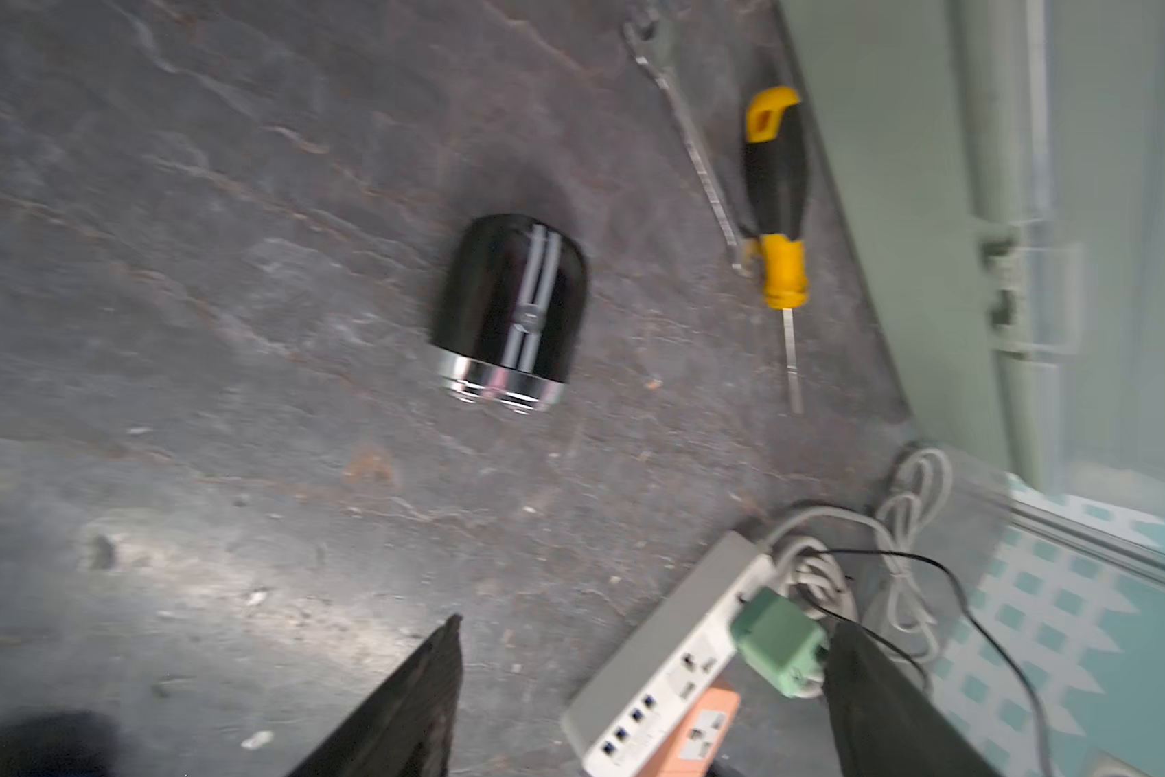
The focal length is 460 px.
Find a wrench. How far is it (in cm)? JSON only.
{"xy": [683, 120], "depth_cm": 22.6}
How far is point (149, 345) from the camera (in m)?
0.142
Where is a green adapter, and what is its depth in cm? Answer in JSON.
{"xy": [781, 646], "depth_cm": 27.4}
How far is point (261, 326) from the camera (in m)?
0.156
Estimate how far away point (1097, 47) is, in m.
0.170
